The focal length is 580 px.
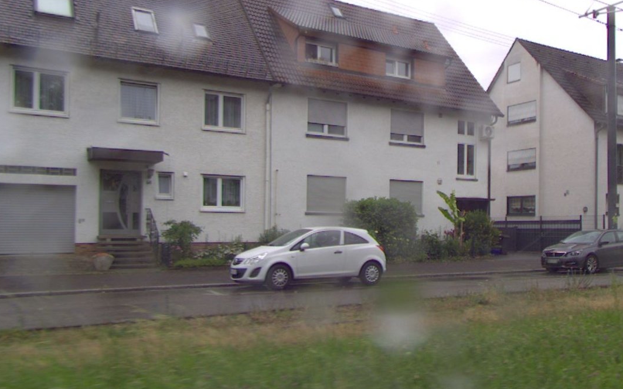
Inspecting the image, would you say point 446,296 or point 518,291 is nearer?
point 446,296

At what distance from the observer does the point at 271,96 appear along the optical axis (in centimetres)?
2205

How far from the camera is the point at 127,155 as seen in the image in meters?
19.7

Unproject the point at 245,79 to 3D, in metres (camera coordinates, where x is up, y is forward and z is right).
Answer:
(4.04, 21.62, -2.38)

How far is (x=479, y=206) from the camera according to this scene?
23.8 meters

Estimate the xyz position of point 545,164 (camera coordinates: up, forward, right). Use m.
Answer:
(1.73, 33.04, 13.87)

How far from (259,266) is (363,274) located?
9.11ft

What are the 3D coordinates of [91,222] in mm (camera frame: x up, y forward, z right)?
(-885, 19204, -6978)

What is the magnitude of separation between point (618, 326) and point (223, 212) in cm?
1619

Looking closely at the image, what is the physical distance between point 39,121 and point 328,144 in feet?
32.8

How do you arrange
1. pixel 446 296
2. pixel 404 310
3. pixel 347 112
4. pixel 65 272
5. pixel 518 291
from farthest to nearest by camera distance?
pixel 347 112
pixel 65 272
pixel 518 291
pixel 446 296
pixel 404 310

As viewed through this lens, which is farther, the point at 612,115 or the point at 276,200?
the point at 612,115

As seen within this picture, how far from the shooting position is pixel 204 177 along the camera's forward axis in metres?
21.3

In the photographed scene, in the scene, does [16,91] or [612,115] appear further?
[612,115]

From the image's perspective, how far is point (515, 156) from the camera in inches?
1376

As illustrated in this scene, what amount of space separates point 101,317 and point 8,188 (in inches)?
186

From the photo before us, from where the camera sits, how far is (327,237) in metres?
14.3

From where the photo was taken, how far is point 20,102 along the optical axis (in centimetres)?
1855

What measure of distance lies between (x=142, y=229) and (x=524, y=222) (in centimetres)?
2022

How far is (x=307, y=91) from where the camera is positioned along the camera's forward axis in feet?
74.6

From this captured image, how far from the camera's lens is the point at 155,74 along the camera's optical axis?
20214mm

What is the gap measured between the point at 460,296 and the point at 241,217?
12388mm

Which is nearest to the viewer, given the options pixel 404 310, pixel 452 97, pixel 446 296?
pixel 404 310
